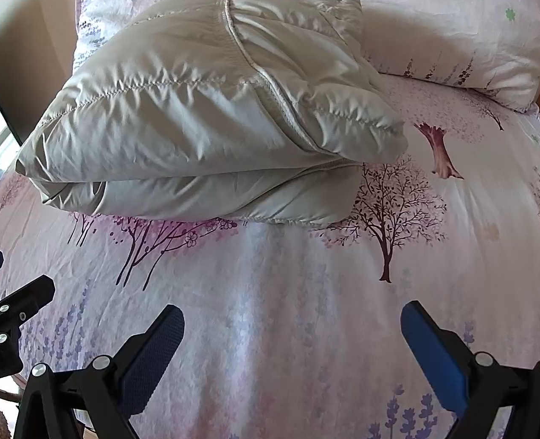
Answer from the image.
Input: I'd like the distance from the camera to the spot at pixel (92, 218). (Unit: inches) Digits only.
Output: 8.8
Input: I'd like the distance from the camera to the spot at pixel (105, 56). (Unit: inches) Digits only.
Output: 4.8
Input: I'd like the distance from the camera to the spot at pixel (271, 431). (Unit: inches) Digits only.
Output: 4.5
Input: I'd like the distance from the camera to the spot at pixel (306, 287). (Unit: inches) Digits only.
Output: 6.5
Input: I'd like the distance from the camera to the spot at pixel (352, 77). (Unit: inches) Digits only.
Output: 4.9
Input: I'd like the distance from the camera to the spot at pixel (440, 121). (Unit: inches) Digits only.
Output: 10.8
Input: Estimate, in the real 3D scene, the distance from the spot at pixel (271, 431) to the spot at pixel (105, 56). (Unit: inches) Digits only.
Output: 9.9
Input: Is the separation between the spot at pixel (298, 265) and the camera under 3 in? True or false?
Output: false
